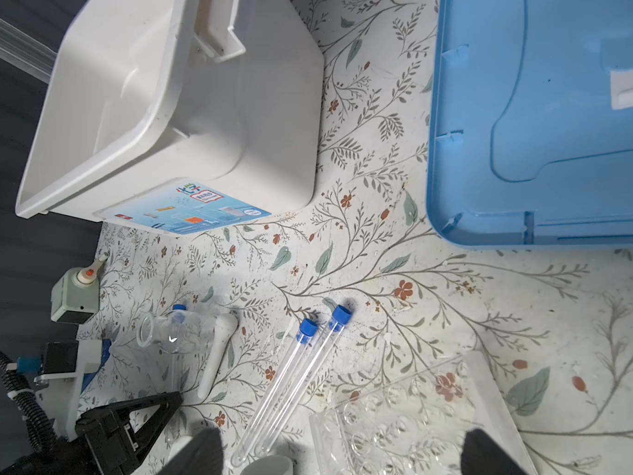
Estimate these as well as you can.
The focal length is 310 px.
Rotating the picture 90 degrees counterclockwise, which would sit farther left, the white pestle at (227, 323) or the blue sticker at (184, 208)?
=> the blue sticker
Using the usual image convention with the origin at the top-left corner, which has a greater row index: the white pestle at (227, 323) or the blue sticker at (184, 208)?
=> the white pestle
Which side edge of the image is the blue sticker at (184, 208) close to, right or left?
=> left
